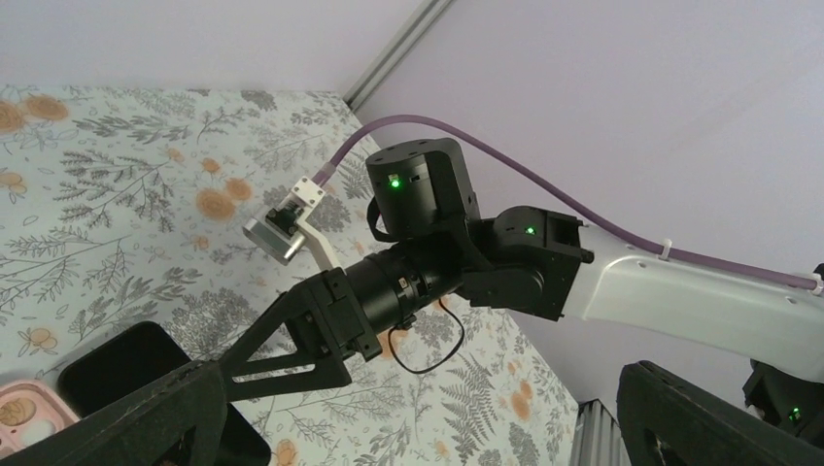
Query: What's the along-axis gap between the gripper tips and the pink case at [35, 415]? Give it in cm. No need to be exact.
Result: 11 centimeters
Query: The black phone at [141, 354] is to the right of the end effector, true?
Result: no
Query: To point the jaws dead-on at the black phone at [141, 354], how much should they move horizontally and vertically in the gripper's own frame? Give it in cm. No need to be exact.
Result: left by 20 centimeters and down by 14 centimeters
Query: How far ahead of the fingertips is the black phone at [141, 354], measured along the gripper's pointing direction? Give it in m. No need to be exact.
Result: 0.16 meters
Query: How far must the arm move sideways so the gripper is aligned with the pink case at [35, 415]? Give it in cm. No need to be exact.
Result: left by 23 centimeters
